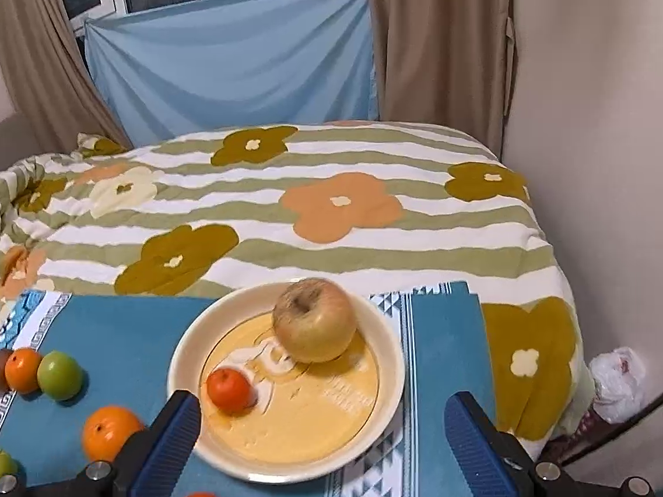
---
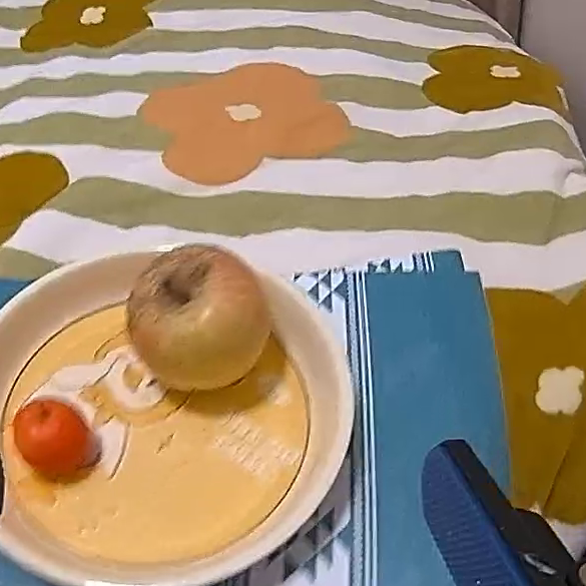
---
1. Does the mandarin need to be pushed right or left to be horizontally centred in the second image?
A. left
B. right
B.
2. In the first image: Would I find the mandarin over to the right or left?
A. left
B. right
A.
